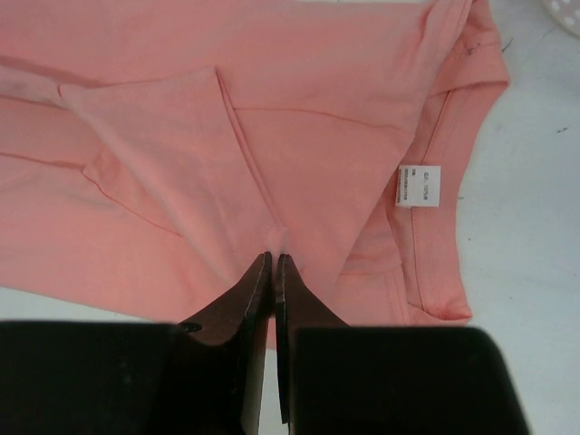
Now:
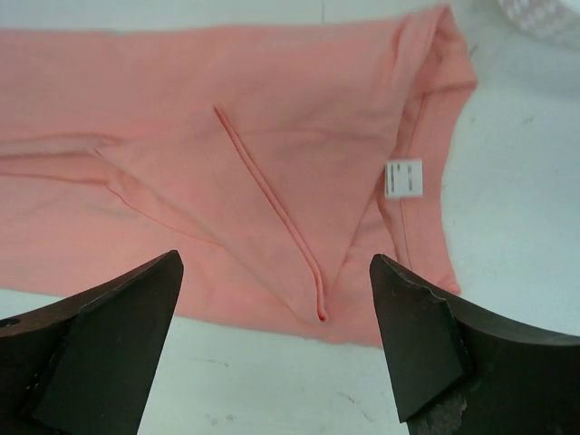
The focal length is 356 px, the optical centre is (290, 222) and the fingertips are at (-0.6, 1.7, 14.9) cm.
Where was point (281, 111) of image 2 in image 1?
[284, 88]
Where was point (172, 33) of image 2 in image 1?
out of view
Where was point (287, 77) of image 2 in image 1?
[295, 51]
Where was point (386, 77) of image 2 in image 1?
[409, 57]
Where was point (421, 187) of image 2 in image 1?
[438, 197]
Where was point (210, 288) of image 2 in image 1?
[193, 294]
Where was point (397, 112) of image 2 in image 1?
[418, 100]
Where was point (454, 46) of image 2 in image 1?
[487, 37]
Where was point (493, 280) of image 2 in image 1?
[508, 306]
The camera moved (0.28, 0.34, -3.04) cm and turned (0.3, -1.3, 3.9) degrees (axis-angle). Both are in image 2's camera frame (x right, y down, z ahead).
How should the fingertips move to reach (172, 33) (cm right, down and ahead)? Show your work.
Same point in image 1: out of view, so can't triangulate
Estimated depth ≈ 26.9 cm
Right of the camera ≈ -9.0 cm
Down from the camera ≈ -14.5 cm
From the fingertips = (right, down, depth) - fingertips = (-9.0, -14.5, 26.9) - (-0.6, 1.7, 14.9) = (-8.4, -16.2, 12.0) cm
If I closed now, would that point be between the fingertips? no
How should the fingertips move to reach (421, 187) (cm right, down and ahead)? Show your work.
Same point in image 1: (438, 197)
Lens distortion: small
Without the rotation = (438, 197) rotated by (-0.3, 1.3, -3.9) degrees = (445, 188)
Parallax in x = 445 - 421 = 24 px
Pixels from centre = 445 - 290 = 155 px
Depth = (focal length · move right - pixels from centre · move ahead) / parallax = (356 · 0.28 - 155 · (-3.04)) / 24 = (99.68 - (-471.2)) / 24 = 570.88 / 24 = 23.8 cm
Right of the camera = (x - centre x) · depth / focal length = (421 - 290) · 23.8 / 356 = 8.8 cm
Down from the camera = (y - centre y) · depth / focal length = (187 - 222) · 23.8 / 356 = -2.3 cm
From the fingertips = (right, down, depth) - fingertips = (8.8, -2.3, 23.8) - (-0.6, 1.7, 14.9) = (9.4, -4.0, 8.9) cm
If I closed now, would that point be between the fingertips? no
